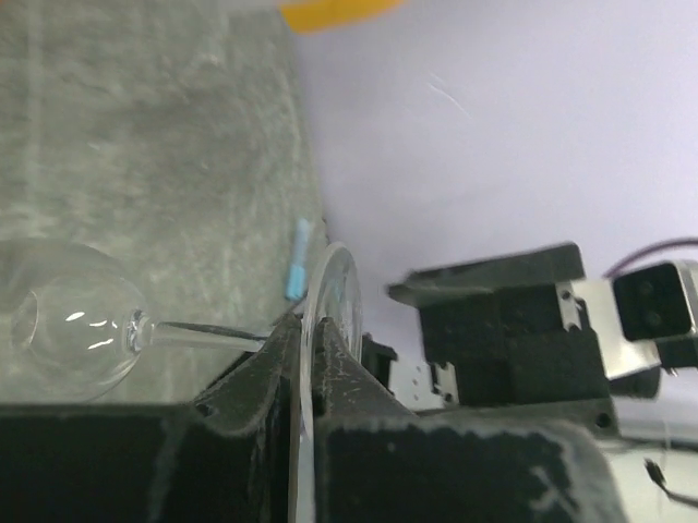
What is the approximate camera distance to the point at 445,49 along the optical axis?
653 millimetres

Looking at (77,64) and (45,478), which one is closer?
(45,478)

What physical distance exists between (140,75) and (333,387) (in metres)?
0.41

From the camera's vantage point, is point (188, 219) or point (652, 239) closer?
point (188, 219)

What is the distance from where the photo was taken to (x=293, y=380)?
9.1 centimetres

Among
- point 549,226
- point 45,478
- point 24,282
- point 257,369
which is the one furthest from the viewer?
point 549,226

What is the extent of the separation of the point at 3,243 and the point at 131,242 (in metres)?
0.10

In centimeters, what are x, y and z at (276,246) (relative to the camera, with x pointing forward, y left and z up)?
(61.0, 9.5, 1.9)

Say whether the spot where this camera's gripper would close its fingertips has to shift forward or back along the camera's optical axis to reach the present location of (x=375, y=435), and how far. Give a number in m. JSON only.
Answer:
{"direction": "back", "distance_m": 0.116}

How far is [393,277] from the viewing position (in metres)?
0.80

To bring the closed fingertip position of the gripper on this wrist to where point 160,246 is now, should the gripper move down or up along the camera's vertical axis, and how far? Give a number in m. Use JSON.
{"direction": "up", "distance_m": 0.032}

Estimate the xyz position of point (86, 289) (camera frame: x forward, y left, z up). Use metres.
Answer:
(0.346, 0.198, -0.021)

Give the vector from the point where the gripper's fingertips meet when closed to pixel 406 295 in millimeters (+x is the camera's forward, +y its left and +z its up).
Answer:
(95, -41, 1)

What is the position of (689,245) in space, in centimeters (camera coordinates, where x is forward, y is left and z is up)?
(63.1, -44.9, 2.1)

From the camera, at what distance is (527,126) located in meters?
0.65

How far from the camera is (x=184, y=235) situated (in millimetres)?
451

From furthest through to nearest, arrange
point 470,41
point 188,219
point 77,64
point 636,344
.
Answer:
point 470,41, point 188,219, point 77,64, point 636,344

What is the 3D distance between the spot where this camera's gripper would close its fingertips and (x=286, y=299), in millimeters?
487

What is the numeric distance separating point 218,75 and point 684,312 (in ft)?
1.54

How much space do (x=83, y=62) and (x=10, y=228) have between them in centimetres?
14.4

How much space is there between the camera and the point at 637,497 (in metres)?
0.67

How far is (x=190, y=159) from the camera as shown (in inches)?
18.19

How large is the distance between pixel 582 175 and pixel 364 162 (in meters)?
0.31

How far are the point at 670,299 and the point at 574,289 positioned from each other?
4.8 centimetres

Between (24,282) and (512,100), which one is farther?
(512,100)

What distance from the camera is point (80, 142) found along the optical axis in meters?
0.35

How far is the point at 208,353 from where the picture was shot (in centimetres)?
48.0
